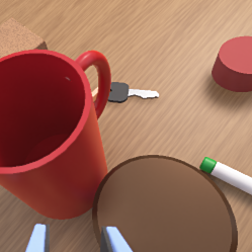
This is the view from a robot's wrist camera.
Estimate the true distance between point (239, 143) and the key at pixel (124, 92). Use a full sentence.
Measured point to point, point (239, 143) and the key at pixel (124, 92) are 0.100 meters apart.
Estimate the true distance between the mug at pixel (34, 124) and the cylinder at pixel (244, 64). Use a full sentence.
Measured point to point, the mug at pixel (34, 124) and the cylinder at pixel (244, 64) are 0.179 meters apart.
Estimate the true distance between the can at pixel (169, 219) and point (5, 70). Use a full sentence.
Measured point to point, the can at pixel (169, 219) and point (5, 70) are 0.139 meters apart.
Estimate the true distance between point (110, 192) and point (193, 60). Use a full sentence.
Measured point to point, point (110, 192) and point (193, 60) are 0.166 meters apart.
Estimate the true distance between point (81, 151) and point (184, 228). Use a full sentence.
Measured point to point, point (81, 151) and point (184, 228) are 0.084 meters apart.
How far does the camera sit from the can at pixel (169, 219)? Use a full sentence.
The picture puts the can at pixel (169, 219) at a depth of 0.179 meters.
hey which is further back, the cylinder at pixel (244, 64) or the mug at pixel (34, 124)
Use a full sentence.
Looking at the cylinder at pixel (244, 64) and the mug at pixel (34, 124), the one further back is the cylinder.
